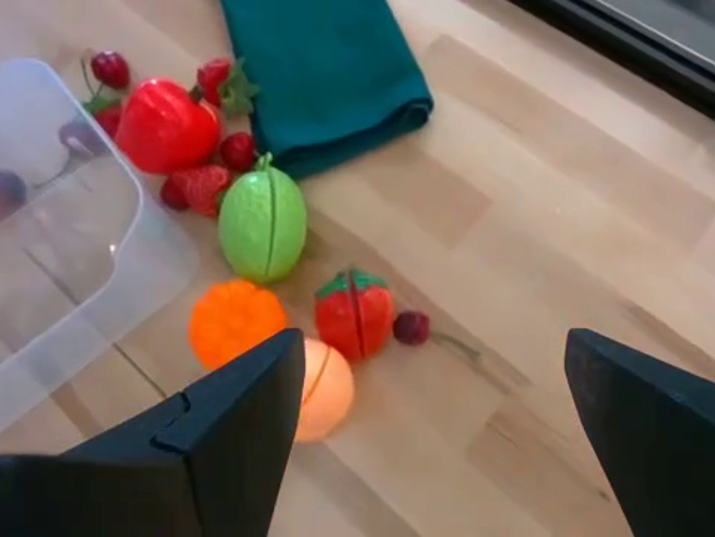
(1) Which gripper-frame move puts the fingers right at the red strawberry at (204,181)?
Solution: Estimate: 13.2 centimeters left, 0.2 centimeters up and 19.6 centimeters forward.
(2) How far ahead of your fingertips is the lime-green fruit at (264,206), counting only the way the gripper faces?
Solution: 16.6 centimeters in the pointing direction.
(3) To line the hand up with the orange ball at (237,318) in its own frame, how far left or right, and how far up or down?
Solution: The sideways and vertical offset from the gripper's axis to the orange ball at (237,318) is 9.9 centimeters left and 5.9 centimeters down.
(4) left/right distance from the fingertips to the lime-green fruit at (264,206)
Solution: 8.8 centimeters left, roughly.
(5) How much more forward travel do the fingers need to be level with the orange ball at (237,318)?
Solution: I'd say 13.4 centimeters.
